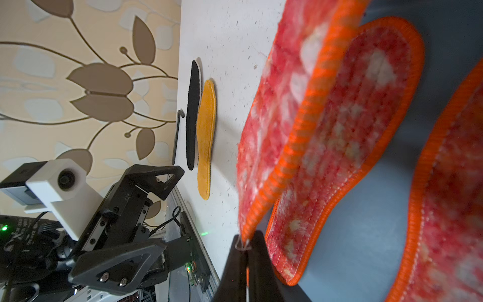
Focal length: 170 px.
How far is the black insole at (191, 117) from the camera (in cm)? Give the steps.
True span ~ 22.7 cm
Edges: (187, 166), (197, 63)
Apparent span = sqrt((197 - 187)**2 + (166 - 63)**2) = 103 px
Distance from the camera = focal length * true span / apparent span = 170 * 22.7 / 103 = 37.5 cm
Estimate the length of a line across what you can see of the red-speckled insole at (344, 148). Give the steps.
True span ~ 22.6 cm
Edges: (283, 281), (404, 20)
Apparent span = sqrt((404 - 283)**2 + (281 - 20)**2) = 288 px
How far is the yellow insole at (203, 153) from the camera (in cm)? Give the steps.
True span ~ 22.2 cm
Edges: (200, 195), (209, 79)
Apparent span = sqrt((209 - 200)**2 + (195 - 79)**2) = 116 px
Distance from the camera = focal length * true span / apparent span = 170 * 22.2 / 116 = 32.5 cm
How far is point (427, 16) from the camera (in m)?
0.091
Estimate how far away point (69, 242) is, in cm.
19.0
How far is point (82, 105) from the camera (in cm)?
46.9
